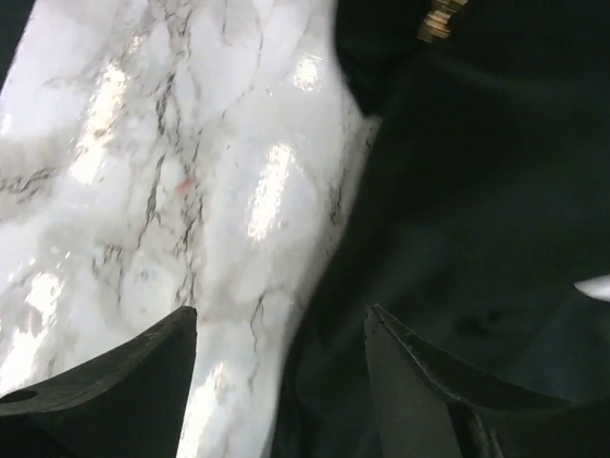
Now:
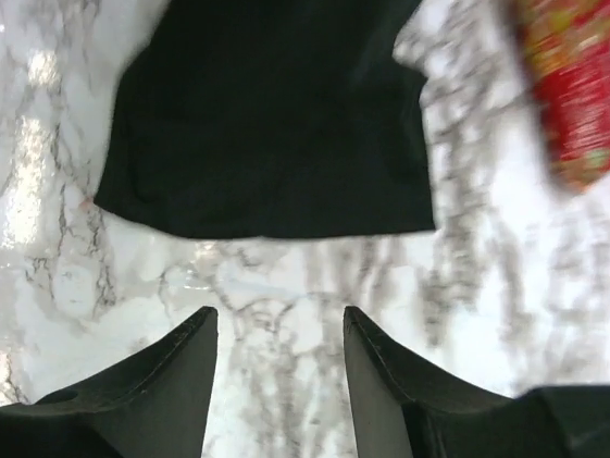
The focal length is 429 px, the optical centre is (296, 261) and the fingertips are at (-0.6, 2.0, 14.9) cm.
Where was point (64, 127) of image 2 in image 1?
[179, 80]
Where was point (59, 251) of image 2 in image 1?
[139, 242]
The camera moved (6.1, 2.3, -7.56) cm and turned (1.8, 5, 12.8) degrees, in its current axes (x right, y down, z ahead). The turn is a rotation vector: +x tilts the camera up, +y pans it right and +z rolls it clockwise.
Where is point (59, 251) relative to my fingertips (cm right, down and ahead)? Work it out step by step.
In image 1: (139, 242)
Lens distortion: small
Corrected for the turn = (139, 242) rotated by (-1.8, -5, -12.8) degrees = (96, 296)
Shift in y = 296 - 251 = 45 px
Pixels from centre = 296 - 261 = 35 px
Depth = (focal length × move down - pixels from centre × move ahead) / shift = (429 × 2.3 - 35 × (-7.56)) / 45 = (986.7 - (-264.6)) / 45 = 1251.3 / 45 = 27.8 cm
Right of the camera ≈ -15.6 cm
Down from the camera ≈ -0.6 cm
Offset = (right, down, depth) - fingertips = (-15.6, -0.6, 27.8) - (-0.6, 2.0, 14.9) = (-15.0, -2.6, 12.9) cm
Would closing now pinch that exact spot? no
